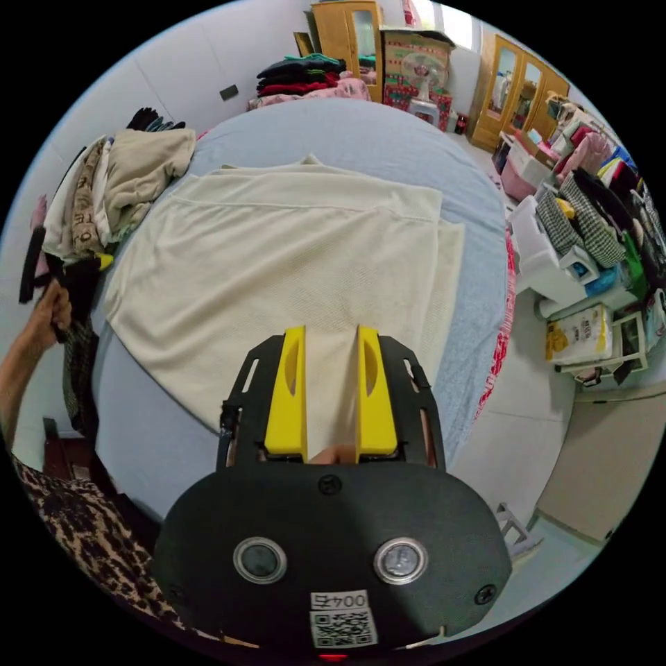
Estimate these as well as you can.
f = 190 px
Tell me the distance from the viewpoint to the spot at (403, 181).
About 0.219 m
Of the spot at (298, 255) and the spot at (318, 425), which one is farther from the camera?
The spot at (298, 255)
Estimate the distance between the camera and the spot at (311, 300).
About 0.198 m
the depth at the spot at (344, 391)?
About 0.168 m
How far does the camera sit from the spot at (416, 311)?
About 0.180 m
